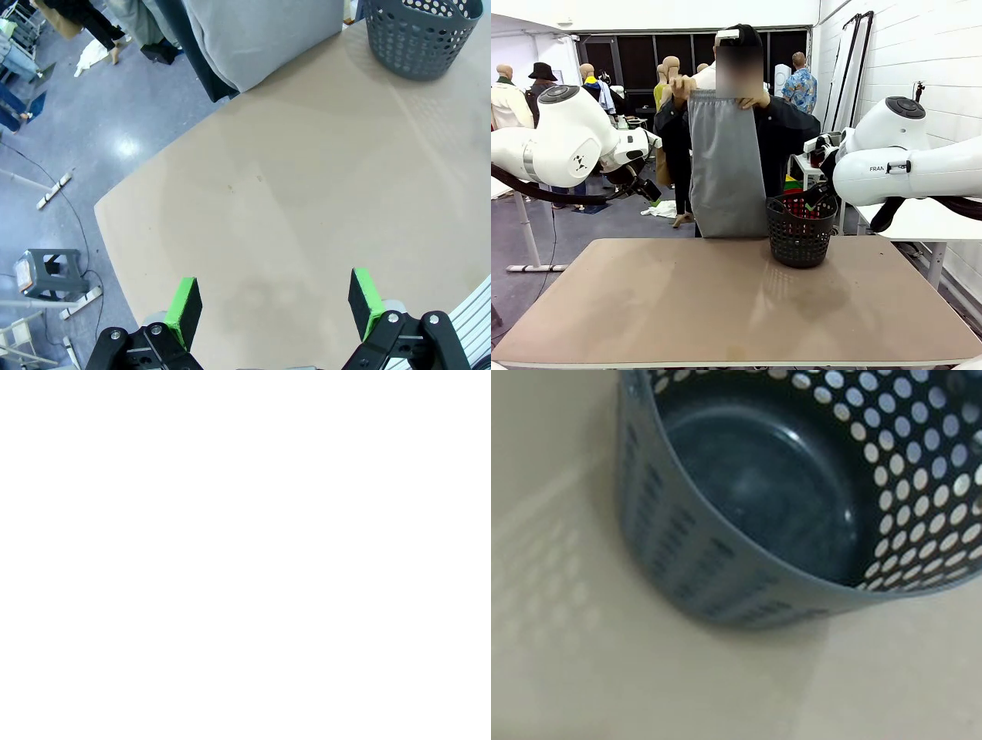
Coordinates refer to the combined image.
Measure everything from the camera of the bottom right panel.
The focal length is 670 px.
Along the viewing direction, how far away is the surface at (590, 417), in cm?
49.1 centimetres.
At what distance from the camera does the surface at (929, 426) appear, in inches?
The camera is 17.0 inches from the surface at (929, 426).
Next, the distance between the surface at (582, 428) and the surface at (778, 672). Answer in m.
0.230 metres or so.
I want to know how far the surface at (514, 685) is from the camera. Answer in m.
It's 0.414 metres away.
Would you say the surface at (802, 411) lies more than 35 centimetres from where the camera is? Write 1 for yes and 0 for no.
1
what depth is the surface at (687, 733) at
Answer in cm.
I'd estimate 43.9 centimetres.
